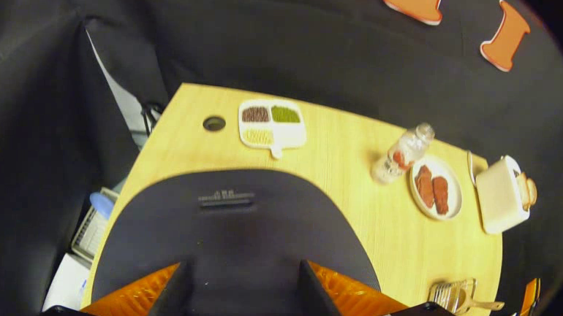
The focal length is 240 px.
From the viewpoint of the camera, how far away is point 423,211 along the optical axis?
0.50m

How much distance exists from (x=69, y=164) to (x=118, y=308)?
899 millimetres

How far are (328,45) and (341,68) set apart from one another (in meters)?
0.08

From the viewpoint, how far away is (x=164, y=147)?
0.50 metres

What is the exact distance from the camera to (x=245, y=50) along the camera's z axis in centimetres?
57.7

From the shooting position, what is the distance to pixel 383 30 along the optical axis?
433mm

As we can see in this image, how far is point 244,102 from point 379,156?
39.9 cm

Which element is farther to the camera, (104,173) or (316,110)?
(104,173)

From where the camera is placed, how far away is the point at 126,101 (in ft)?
2.87

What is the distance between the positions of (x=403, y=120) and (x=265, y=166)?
0.46 metres

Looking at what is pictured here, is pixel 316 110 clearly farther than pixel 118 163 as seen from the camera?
No

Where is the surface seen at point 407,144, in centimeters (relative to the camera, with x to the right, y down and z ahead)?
(25.7, -3.2, 42.5)

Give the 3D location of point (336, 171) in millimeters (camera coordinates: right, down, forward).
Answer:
(130, 36, 537)

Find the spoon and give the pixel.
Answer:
[469, 303]

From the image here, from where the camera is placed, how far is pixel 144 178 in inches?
17.72

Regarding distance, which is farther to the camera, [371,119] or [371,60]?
[371,119]

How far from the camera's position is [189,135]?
0.53 meters

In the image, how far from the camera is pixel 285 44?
1.767 feet
